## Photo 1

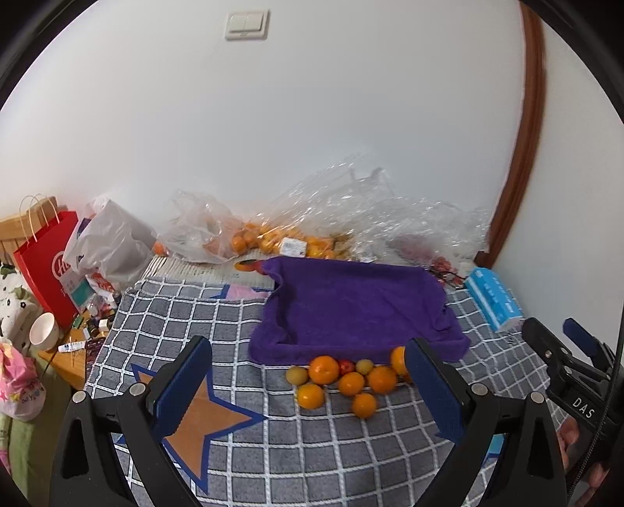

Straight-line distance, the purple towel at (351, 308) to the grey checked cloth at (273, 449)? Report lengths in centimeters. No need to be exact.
27 cm
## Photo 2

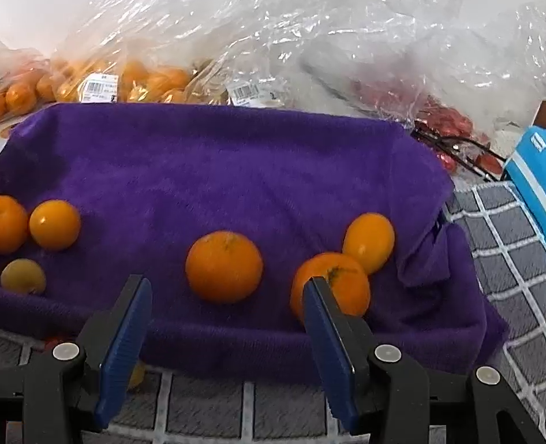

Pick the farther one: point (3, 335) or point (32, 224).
point (32, 224)
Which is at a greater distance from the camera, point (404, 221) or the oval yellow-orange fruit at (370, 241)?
point (404, 221)
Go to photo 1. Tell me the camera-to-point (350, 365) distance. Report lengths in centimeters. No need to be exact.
31 cm
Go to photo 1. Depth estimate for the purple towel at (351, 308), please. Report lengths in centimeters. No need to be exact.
42 cm
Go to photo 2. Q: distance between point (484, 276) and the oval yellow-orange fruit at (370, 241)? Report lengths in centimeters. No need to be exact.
11 cm
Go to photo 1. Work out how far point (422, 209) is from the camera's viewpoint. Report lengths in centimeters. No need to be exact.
39 cm
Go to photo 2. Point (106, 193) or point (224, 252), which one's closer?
point (224, 252)
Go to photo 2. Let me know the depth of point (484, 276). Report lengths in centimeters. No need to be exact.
23 cm
